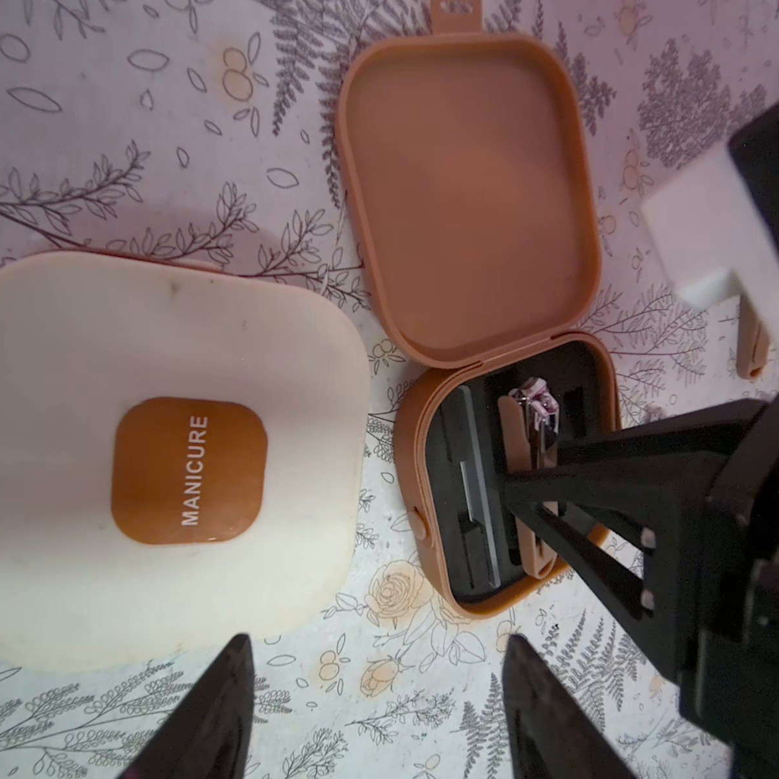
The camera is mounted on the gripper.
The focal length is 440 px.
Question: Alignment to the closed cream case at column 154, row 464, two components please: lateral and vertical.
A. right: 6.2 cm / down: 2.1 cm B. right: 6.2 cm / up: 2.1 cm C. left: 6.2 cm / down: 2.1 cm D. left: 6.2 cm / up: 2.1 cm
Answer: D

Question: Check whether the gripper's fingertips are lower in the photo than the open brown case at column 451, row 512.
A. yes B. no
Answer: A

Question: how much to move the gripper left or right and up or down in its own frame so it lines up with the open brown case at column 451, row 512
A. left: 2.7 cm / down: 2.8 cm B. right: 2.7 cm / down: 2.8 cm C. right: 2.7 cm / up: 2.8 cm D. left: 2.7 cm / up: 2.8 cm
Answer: B

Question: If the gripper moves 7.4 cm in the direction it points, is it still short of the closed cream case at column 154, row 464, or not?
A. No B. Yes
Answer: A

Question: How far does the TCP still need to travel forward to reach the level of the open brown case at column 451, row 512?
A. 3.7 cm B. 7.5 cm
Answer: B

